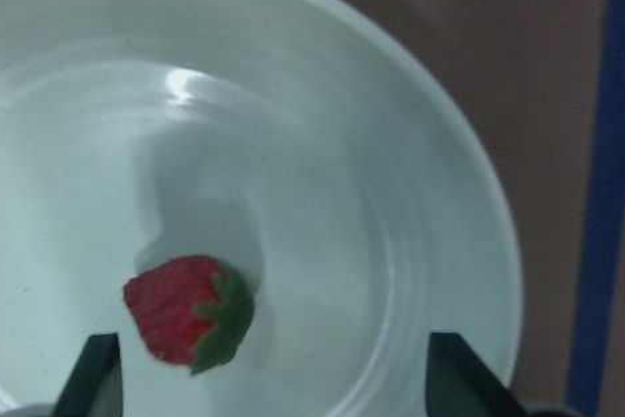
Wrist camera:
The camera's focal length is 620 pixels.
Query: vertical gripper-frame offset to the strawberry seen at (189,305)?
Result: 0.010m up
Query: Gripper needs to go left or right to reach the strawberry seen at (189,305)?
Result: left
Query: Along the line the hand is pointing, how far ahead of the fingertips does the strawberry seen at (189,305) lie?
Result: 0.017m
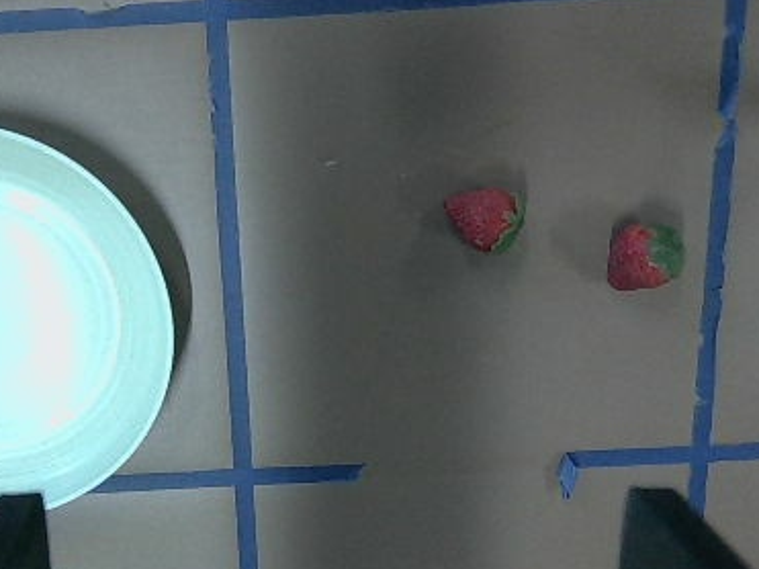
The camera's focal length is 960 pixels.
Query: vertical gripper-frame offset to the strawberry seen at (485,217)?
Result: 0.011m up
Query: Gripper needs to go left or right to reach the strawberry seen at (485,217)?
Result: right
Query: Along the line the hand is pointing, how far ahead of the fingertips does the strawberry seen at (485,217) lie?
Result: 0.288m
